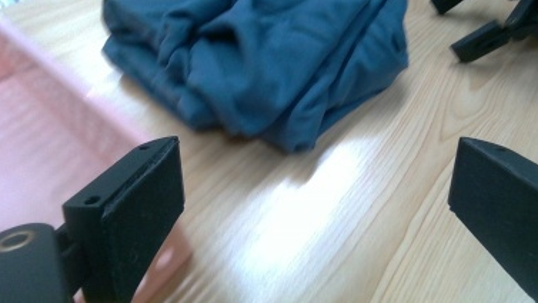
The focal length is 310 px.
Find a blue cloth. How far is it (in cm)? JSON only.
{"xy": [261, 49], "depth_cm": 19.3}
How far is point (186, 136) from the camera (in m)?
0.23
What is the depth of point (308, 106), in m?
0.19
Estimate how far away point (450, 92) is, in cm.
25.7
